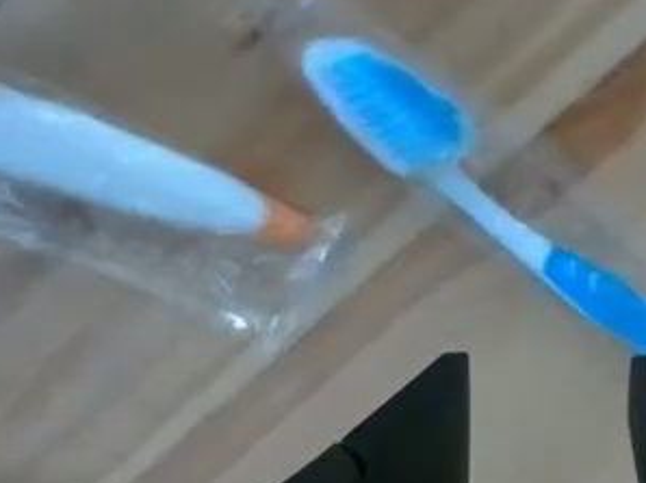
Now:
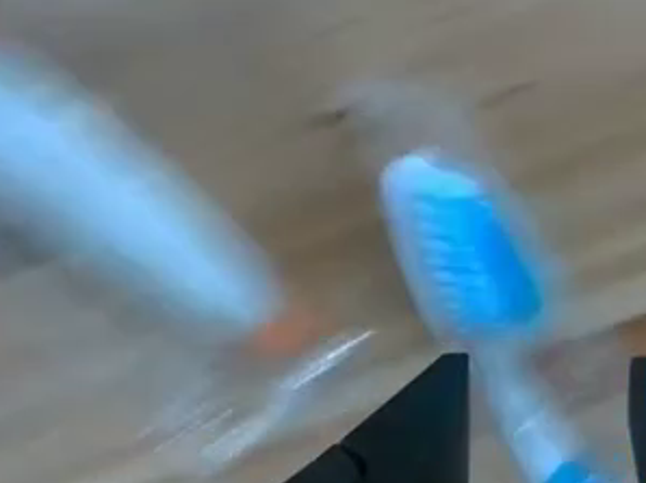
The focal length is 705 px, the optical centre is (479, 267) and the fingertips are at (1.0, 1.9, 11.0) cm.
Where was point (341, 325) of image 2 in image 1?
[325, 210]
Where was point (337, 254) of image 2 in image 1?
[298, 150]
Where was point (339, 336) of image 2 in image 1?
[327, 223]
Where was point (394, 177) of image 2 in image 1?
[315, 67]
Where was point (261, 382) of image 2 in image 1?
[282, 279]
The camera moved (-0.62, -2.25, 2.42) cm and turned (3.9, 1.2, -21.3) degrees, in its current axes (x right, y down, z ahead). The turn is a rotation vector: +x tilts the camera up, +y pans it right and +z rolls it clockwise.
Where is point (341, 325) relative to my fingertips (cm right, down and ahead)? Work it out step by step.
In image 1: (325, 210)
Lens distortion: small
Without the rotation = (325, 210) rotated by (-3.9, -1.2, 21.3) degrees = (333, 202)
Parallax in y = 202 − 325 = -123 px
Pixels from centre = 202 − 267 = -65 px
Depth = (focal length × move down − pixels from centre × move ahead) ÷ parallax = (705 × (-2.25) − (-65) × 2.42) ÷ (-123) = (-1586.25 − (-157.3)) ÷ (-123) = -1428.95 ÷ (-123) = 11.6 cm
Right of the camera = (x − centre x) × depth ÷ focal length = (341 − 479) × 11.6 ÷ 705 = -2.3 cm
Down from the camera = (y − centre y) × depth ÷ focal length = (325 − 267) × 11.6 ÷ 705 = 1.0 cm
Offset = (right, down, depth) − fingertips = (-2.3, 1.0, 11.6) − (1.0, 1.9, 11.0) = (-3.3, -0.9, 0.6) cm
Between the fingers? maybe
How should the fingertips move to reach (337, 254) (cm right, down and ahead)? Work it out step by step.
In image 1: (298, 150)
Lens distortion: small
Without the rotation = (298, 150) rotated by (-3.9, -1.2, 21.3) degrees = (331, 137)
Parallax in y = 137 − 254 = -117 px
Pixels from centre = 137 − 267 = -130 px
Depth = (focal length × move down − pixels from centre × move ahead) ÷ parallax = (705 × (-2.25) − (-130) × 2.42) ÷ (-117) = (-1586.25 − (-314.6)) ÷ (-117) = -1271.65 ÷ (-117) = 10.9 cm
Right of the camera = (x − centre x) × depth ÷ focal length = (337 − 479) × 10.9 ÷ 705 = -2.2 cm
Down from the camera = (y − centre y) × depth ÷ focal length = (254 − 267) × 10.9 ÷ 705 = -0.2 cm
Offset = (right, down, depth) − fingertips = (-2.2, -0.2, 10.9) − (1.0, 1.9, 11.0) = (-3.2, -2.1, -0.1) cm
Between the fingers? no
